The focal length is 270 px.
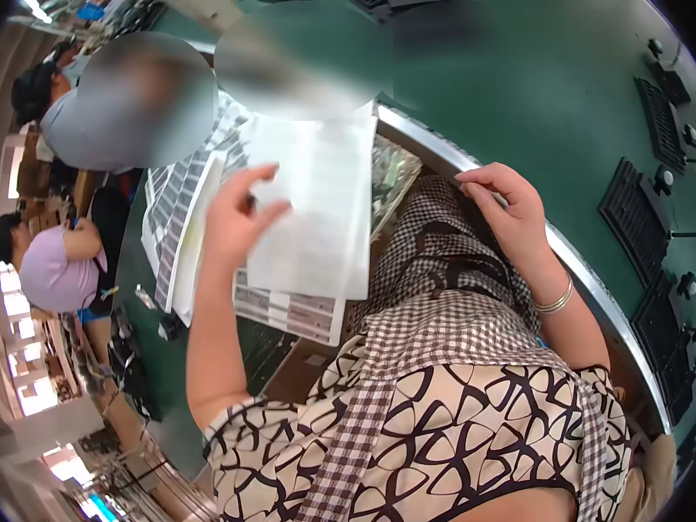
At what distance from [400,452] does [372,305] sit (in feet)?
1.09

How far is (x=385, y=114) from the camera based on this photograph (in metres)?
0.36

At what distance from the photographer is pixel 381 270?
0.51 m

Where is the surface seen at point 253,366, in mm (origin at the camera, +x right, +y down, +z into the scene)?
(-164, 186, 423)

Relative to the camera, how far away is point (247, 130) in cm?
38.8

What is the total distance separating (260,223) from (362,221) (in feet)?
0.44

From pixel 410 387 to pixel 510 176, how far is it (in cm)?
21.2

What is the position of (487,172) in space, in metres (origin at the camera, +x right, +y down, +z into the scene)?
(0.138, -0.086, 0.227)

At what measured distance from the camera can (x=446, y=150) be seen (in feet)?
1.09

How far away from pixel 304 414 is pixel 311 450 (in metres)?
0.05

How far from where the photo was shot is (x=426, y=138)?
1.119 ft

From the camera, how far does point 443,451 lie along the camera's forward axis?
14.1 centimetres

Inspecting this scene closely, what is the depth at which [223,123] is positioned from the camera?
0.41 meters

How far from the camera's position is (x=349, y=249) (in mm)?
345

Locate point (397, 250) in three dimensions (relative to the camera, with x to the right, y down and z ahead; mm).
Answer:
(98, -20, 521)

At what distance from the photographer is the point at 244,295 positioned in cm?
40.5
